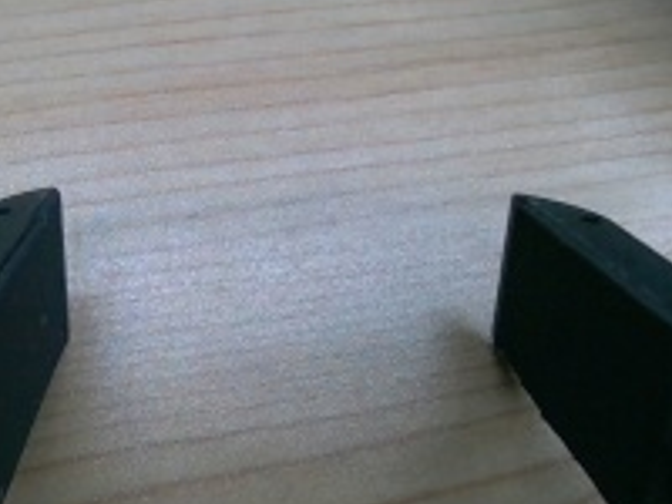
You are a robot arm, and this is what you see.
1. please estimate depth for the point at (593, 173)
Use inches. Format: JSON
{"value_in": 5.5}
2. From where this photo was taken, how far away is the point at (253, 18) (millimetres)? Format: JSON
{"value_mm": 140}
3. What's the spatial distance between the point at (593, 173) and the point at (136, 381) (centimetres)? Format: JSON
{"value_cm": 8.8}
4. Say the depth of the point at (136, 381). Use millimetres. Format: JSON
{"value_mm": 108}
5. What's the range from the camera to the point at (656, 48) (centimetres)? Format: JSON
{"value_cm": 15.5}
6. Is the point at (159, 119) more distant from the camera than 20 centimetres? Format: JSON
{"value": false}
